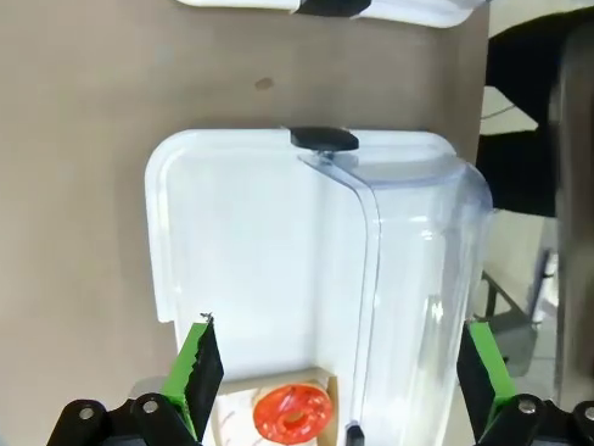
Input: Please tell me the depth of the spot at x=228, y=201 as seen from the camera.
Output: 0.403 meters
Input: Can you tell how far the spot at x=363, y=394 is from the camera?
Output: 0.276 meters
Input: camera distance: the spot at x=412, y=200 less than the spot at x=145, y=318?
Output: yep
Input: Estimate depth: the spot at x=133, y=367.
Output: 0.442 meters
